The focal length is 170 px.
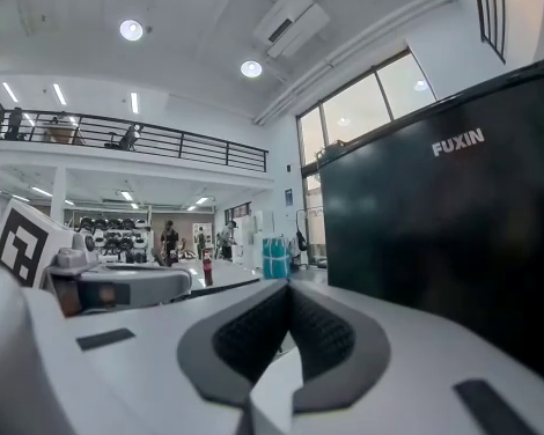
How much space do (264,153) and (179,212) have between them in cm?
523.5

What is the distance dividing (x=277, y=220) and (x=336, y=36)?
5603 mm

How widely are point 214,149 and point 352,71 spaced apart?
14.301ft

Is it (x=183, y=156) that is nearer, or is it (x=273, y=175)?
(x=183, y=156)

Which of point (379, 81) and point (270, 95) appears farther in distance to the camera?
point (270, 95)

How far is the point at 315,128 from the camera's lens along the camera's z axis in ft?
15.010

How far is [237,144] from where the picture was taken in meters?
5.211

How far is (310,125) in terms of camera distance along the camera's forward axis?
471.3 cm

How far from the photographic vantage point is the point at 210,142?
477.8 cm

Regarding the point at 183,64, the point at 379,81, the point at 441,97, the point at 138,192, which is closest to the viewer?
the point at 441,97

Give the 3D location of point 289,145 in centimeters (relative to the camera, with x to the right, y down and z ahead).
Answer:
(51.9, -219.4, 499.3)

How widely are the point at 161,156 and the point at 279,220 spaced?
3.642 metres

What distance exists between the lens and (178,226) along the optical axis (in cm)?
808.9

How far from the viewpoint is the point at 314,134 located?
15.167 ft

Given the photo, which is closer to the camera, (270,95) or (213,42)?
(213,42)

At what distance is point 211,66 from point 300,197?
501.2cm

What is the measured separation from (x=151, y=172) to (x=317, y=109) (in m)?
4.795

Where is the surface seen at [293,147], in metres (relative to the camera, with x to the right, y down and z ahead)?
(0.614, -2.082, 4.902)

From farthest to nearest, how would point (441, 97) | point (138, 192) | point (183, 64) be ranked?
1. point (138, 192)
2. point (183, 64)
3. point (441, 97)

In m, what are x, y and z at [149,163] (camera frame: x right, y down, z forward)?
(-2.889, -1.175, 3.594)

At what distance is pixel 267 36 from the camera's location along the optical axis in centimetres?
287.1

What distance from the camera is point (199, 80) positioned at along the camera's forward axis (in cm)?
435.3

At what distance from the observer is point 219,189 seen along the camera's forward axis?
5.452 metres
